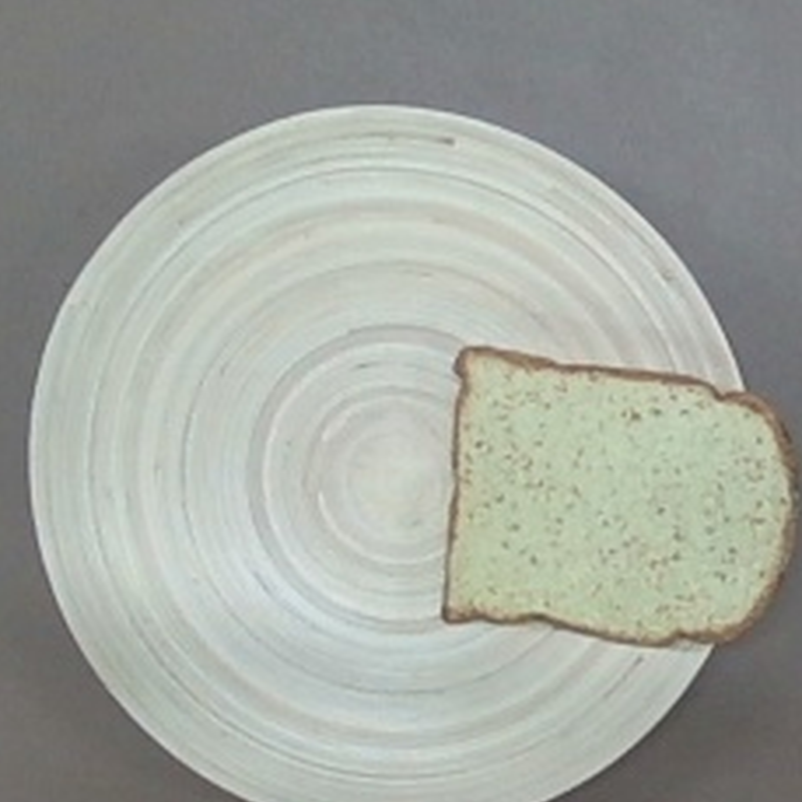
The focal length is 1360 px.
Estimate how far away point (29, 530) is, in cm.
60.3
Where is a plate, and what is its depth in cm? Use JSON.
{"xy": [243, 372], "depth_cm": 57.4}
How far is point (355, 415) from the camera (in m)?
0.581
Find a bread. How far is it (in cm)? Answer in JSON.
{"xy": [618, 495], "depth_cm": 54.7}
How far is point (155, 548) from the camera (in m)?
0.581
